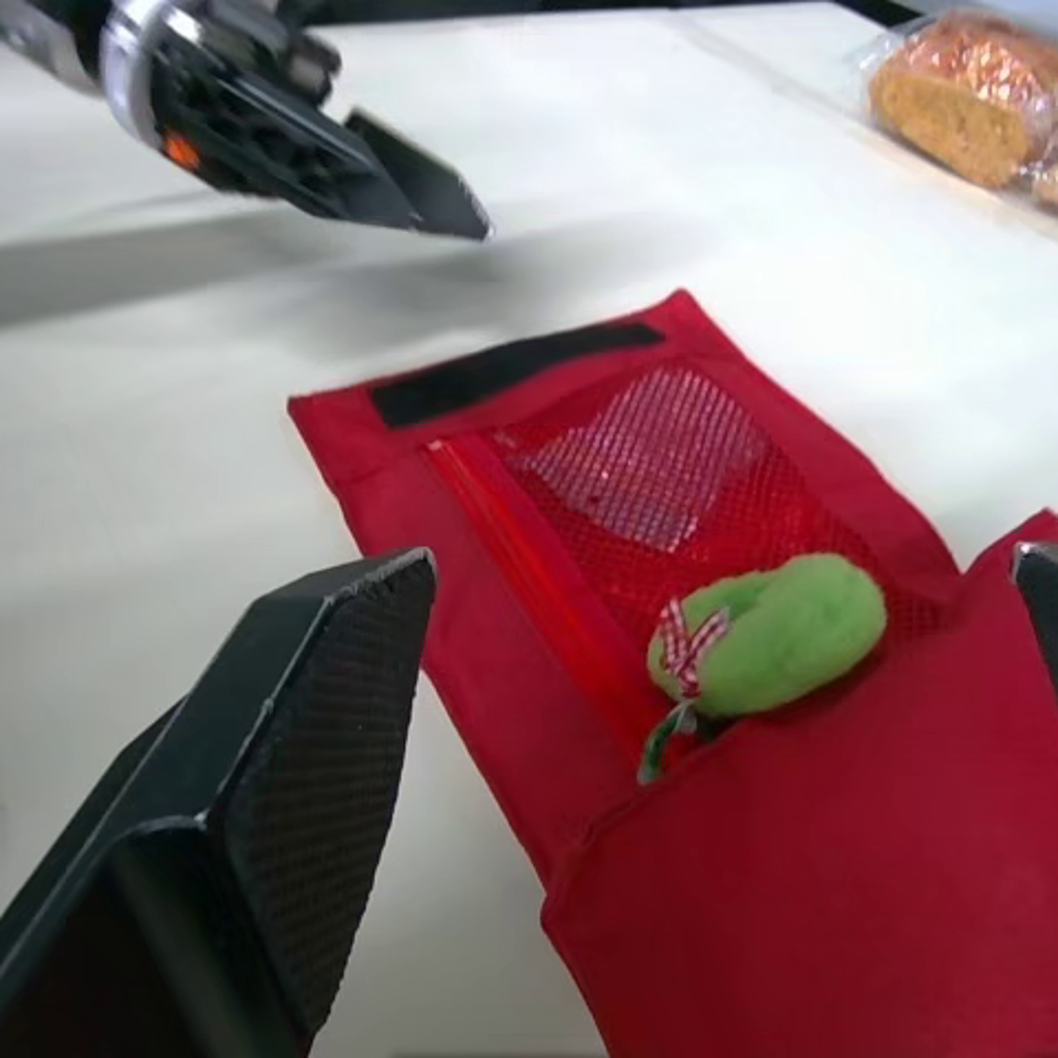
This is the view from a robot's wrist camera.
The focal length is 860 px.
Input: Quick one: is the green felt ball at <810, 616> under 10 centimeters wide? (yes/no)
Output: yes
Input: I'd like the distance from the camera to the green felt ball at <810, 616>. Measure in cm. Round it.
Output: 20 centimeters
